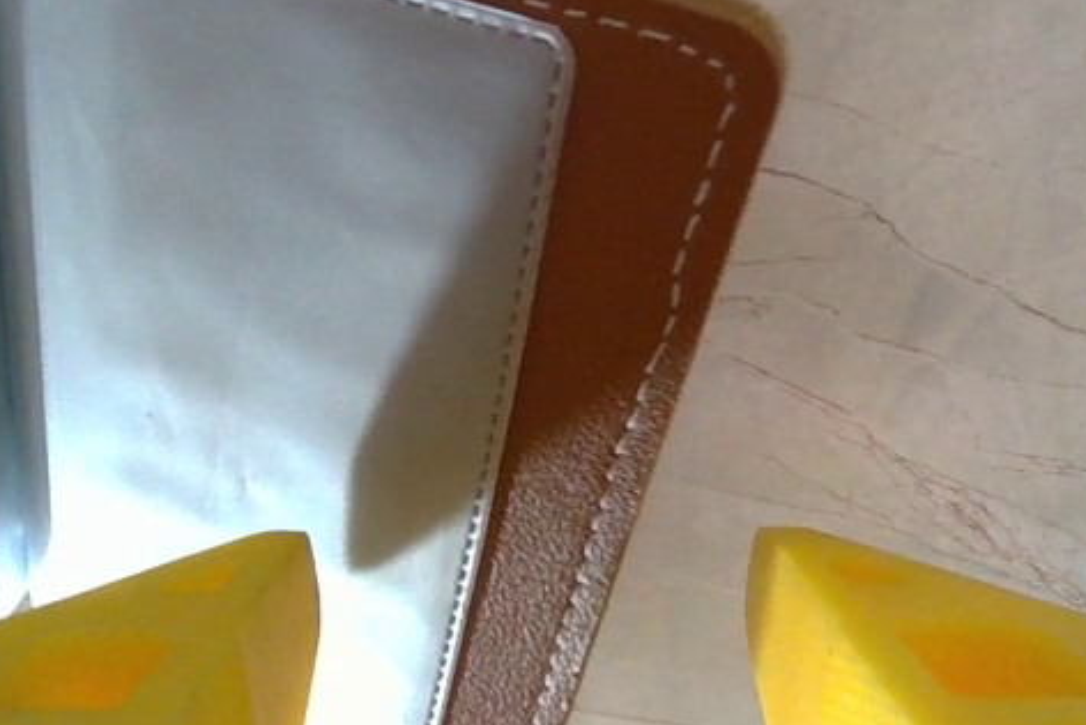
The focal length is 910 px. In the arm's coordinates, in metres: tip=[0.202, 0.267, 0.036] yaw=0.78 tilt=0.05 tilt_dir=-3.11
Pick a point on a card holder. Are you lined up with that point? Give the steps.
Card holder: at (654, 256)
Where the gripper would land: (533, 498)
Offset right in the picture ~ 0.012 m
Offset up in the picture ~ 0.030 m
Picture right, in the arm's axes = (cos(yaw), sin(yaw)) = (cos(0.78), sin(0.78)) = (0.711, 0.703)
Picture up, in the arm's axes = (-sin(yaw), cos(yaw)) = (-0.703, 0.711)
Move = offset right * picture right + offset up * picture up = 0.012 * (0.711, 0.703) + 0.030 * (-0.703, 0.711) = (-0.013, 0.030) m
Target = tip + move = (0.202, 0.267) + (-0.013, 0.030) = (0.189, 0.297) m
Length of the move = sqrt((-0.013)**2 + 0.030**2) = 0.033 m
Lined up (within 0.02 m)? 0.033 >= 0.02, so no
